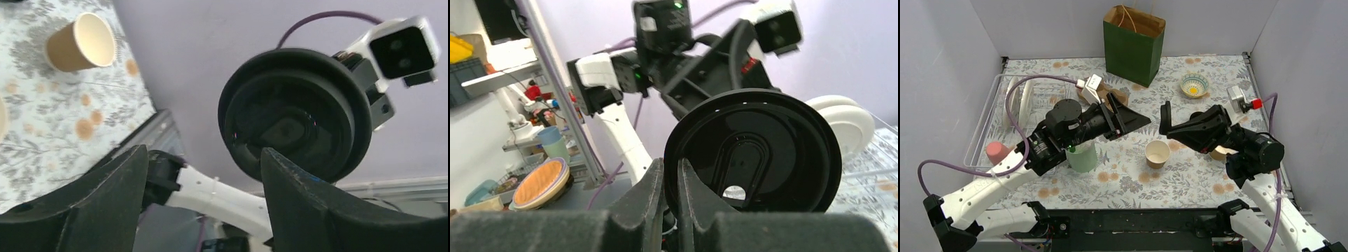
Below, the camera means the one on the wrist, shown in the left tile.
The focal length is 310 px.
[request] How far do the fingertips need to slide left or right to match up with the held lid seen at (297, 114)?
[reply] 5.0cm right
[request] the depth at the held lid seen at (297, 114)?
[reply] 16.2cm
